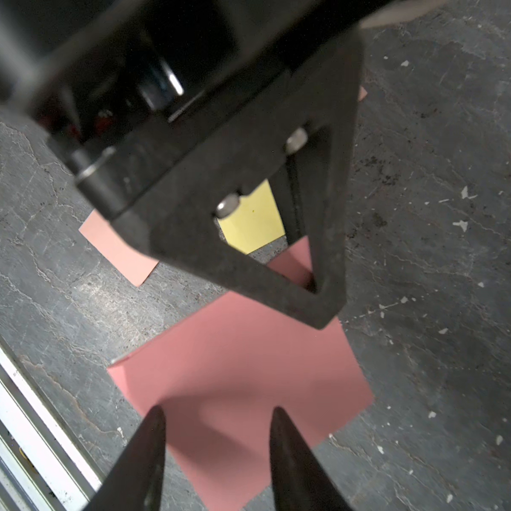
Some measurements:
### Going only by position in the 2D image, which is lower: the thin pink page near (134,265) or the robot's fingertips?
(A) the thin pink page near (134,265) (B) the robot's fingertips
(B)

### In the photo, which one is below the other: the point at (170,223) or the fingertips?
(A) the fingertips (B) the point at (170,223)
(A)

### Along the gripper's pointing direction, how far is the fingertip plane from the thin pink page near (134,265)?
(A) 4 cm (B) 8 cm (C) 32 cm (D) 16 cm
(D)

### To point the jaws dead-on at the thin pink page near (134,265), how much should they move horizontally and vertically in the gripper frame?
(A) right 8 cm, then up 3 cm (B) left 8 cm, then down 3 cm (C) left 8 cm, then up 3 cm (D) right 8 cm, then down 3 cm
(B)

